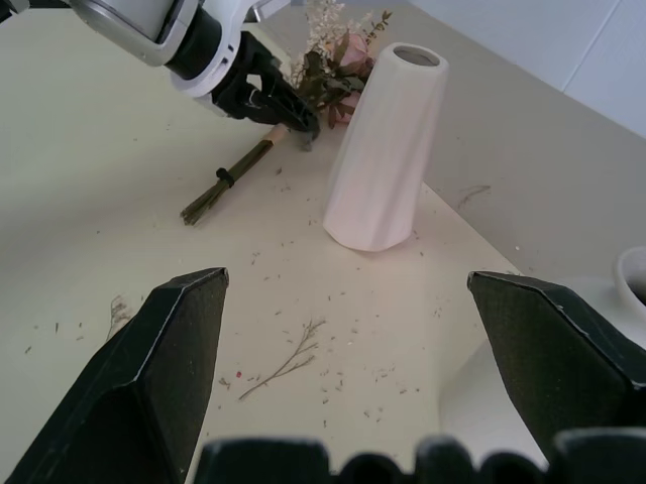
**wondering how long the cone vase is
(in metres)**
0.144

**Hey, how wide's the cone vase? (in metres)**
0.057

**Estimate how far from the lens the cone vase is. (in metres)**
0.255

